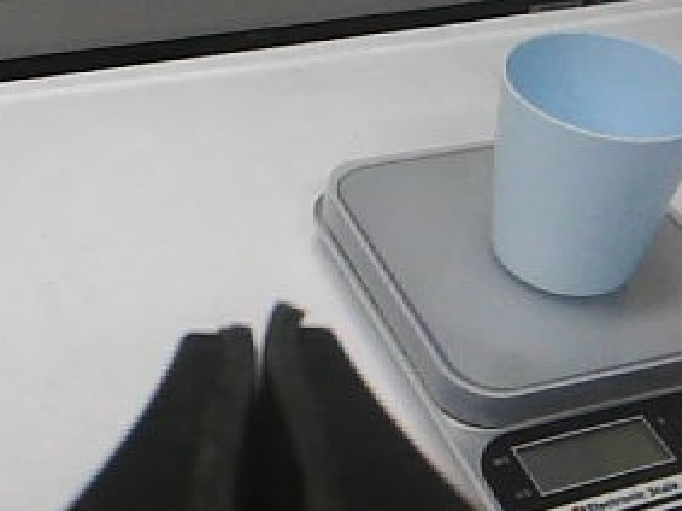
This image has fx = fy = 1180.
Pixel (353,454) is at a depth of 9.5 cm.
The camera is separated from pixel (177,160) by 58.0 cm.
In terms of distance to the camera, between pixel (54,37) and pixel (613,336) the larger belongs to pixel (54,37).
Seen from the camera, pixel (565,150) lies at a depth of 42.0 cm.
